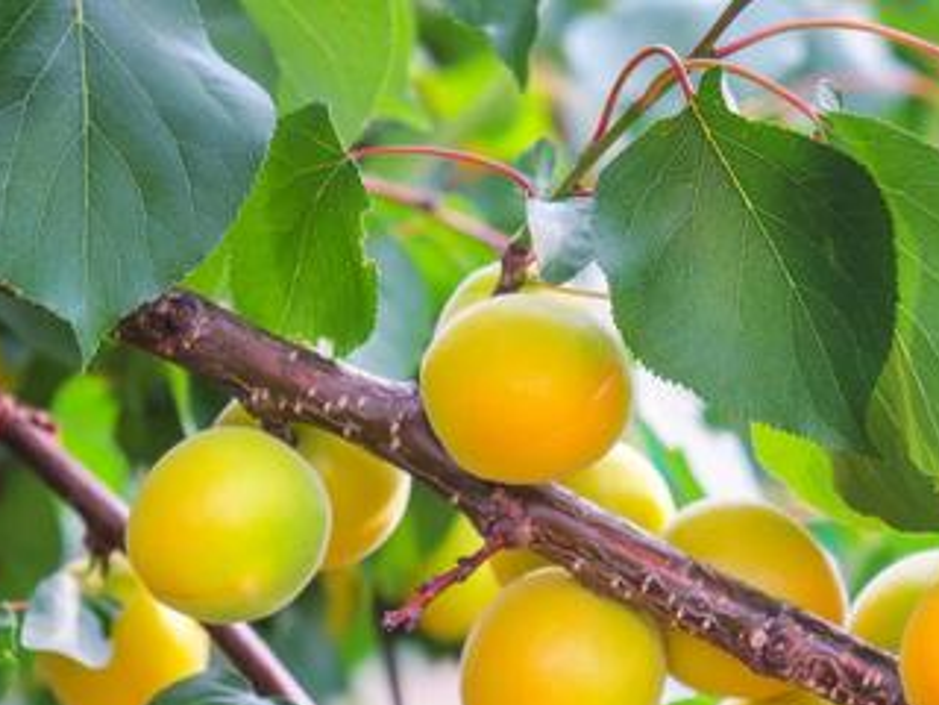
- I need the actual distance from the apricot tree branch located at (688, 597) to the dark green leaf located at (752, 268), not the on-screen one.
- 7 cm
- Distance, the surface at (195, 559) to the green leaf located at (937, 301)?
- 16 cm
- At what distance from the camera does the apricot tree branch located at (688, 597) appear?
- 65 cm
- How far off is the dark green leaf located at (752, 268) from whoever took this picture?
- 62 cm
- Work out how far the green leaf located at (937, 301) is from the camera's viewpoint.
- 62 cm
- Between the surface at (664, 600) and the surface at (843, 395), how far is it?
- 7 cm
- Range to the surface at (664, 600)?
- 65 cm
